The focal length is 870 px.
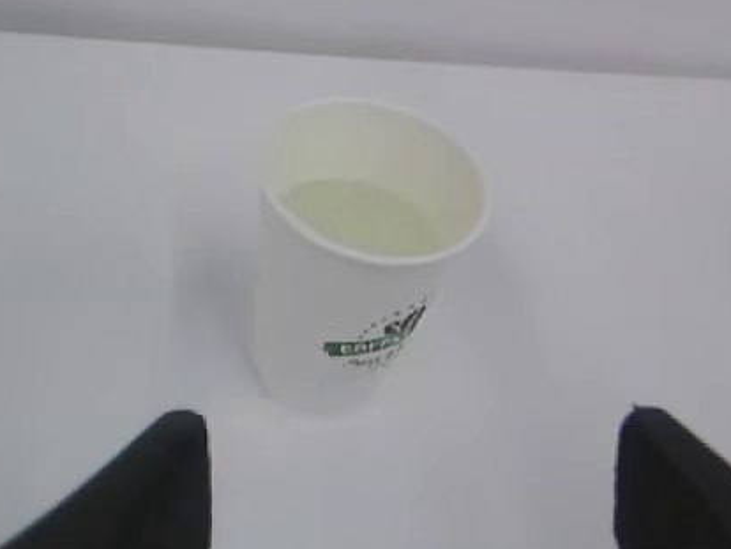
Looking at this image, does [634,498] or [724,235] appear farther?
[724,235]

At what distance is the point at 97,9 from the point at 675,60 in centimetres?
41.7

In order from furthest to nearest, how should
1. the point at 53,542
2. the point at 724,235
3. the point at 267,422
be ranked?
the point at 724,235 → the point at 267,422 → the point at 53,542

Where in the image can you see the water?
(359, 219)

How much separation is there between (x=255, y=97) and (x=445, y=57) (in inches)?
6.54

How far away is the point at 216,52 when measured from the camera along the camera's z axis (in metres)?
0.539

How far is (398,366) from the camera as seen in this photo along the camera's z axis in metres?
0.395

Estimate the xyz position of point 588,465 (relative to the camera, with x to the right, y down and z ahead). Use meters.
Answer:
(0.097, 0.083, 0.378)

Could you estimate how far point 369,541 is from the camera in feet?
1.097

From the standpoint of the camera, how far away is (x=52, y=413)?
1.133ft

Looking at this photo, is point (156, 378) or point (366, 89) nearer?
point (156, 378)

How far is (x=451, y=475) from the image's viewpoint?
1.185 ft

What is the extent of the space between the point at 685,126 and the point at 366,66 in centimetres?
22.5

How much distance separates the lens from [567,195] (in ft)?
1.669

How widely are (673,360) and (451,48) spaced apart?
0.284 m

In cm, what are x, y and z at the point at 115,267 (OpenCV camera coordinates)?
(-11.4, -0.3, 40.2)

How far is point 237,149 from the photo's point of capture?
0.477 metres

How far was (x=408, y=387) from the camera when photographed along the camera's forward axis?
0.388 meters
